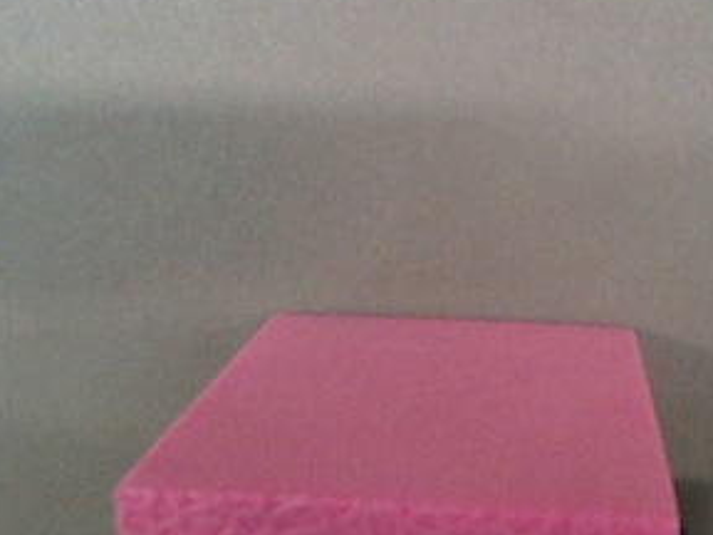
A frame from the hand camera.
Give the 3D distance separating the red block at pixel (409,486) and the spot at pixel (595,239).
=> About 57 millimetres, straight-line.
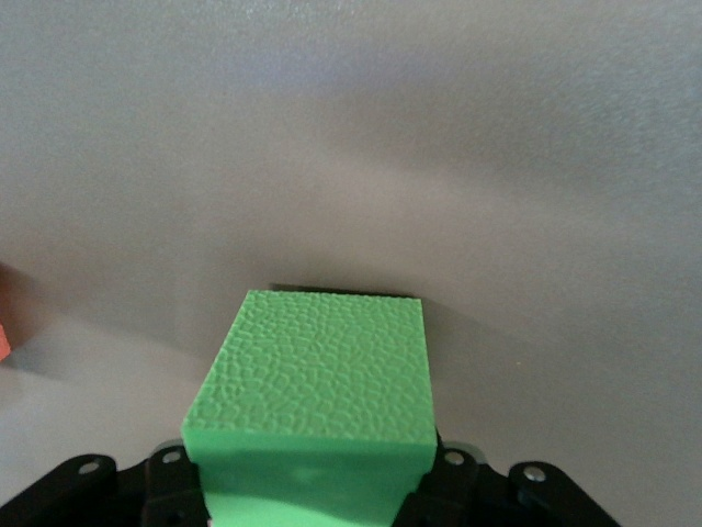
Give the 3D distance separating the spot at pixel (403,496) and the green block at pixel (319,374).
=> About 36 millimetres, straight-line.
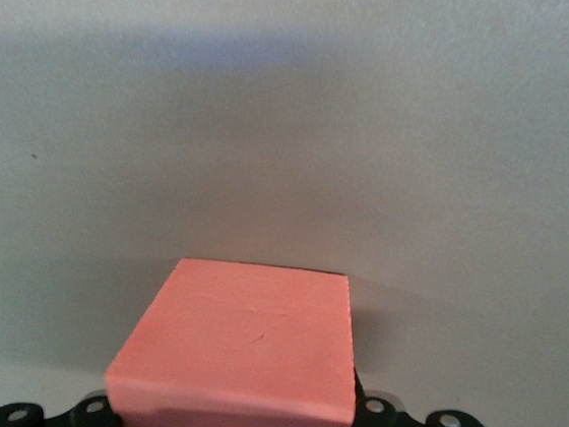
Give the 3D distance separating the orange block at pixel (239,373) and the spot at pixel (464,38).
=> About 104 millimetres, straight-line.
